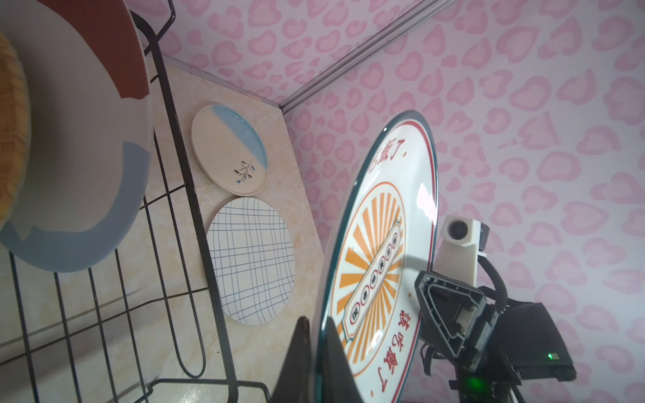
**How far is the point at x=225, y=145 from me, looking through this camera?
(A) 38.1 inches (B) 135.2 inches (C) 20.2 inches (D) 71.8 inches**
C

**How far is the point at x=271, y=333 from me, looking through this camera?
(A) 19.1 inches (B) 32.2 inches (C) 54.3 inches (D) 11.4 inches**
A

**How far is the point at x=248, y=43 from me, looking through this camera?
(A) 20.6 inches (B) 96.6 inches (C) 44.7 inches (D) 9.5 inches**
A

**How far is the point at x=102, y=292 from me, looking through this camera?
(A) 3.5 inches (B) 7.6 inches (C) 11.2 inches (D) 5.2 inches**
C

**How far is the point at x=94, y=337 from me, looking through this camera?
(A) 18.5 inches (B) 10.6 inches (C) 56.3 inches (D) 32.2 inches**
B

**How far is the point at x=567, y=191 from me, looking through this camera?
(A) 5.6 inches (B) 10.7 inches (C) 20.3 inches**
C

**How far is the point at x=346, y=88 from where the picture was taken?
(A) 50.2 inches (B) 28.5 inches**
B

